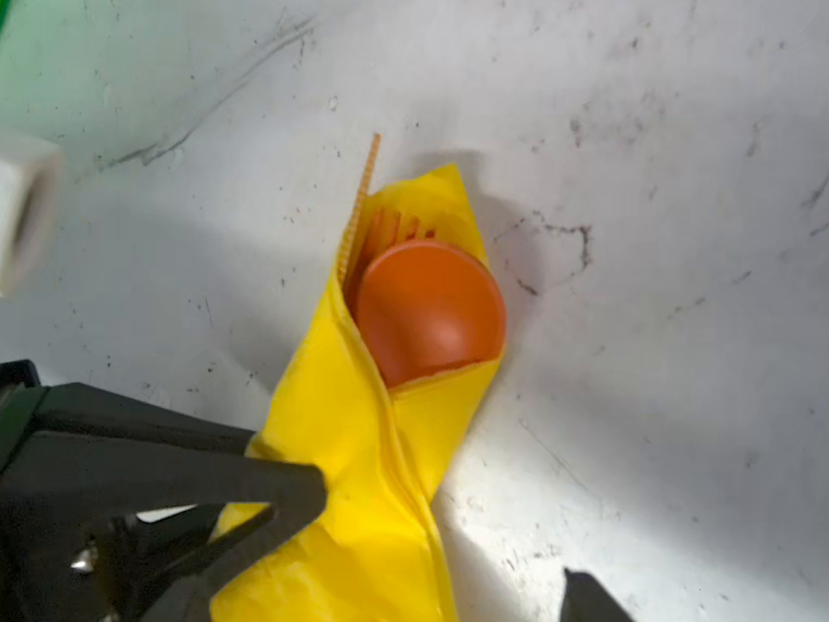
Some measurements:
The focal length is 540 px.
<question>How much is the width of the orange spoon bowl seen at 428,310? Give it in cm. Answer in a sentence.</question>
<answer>From the image, the width of the orange spoon bowl seen at 428,310 is estimated at 3.8 centimetres.</answer>
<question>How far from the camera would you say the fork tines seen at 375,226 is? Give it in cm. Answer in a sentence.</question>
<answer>The fork tines seen at 375,226 has a depth from the camera of 14.6 centimetres.</answer>
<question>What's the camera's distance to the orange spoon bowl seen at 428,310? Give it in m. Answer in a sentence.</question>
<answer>Relative to the camera, the orange spoon bowl seen at 428,310 sits at a depth of 0.141 metres.</answer>
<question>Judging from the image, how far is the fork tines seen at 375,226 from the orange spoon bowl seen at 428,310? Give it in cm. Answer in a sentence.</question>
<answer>As the crow flies, the fork tines seen at 375,226 to the orange spoon bowl seen at 428,310 is 2.6 centimetres.</answer>
